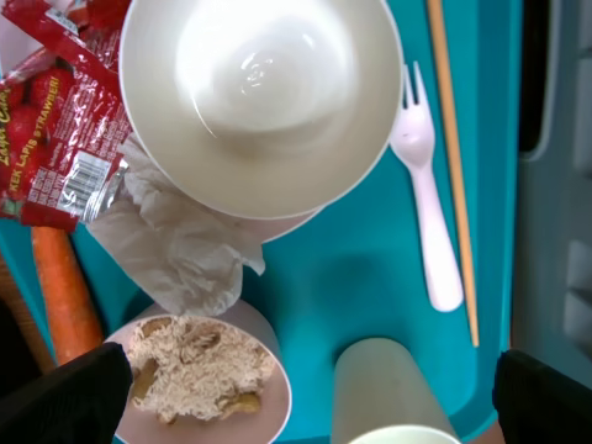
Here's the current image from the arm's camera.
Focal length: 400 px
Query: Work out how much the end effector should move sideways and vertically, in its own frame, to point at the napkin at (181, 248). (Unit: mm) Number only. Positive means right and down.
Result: -61, 21
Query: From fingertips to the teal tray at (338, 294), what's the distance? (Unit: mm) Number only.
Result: 173
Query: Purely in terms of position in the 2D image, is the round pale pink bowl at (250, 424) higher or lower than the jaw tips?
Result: lower
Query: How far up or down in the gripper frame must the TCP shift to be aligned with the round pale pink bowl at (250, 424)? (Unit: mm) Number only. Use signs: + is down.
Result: 167
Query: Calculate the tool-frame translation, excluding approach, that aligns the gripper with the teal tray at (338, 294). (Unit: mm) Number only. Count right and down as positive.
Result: 17, 88
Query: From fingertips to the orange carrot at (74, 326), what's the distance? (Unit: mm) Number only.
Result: 210
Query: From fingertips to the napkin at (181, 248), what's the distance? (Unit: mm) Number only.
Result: 113
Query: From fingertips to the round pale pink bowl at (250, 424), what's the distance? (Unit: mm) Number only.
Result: 204
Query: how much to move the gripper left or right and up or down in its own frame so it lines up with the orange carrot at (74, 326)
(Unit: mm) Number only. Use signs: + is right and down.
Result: -146, 92
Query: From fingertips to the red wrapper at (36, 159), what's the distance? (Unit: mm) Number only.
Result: 182
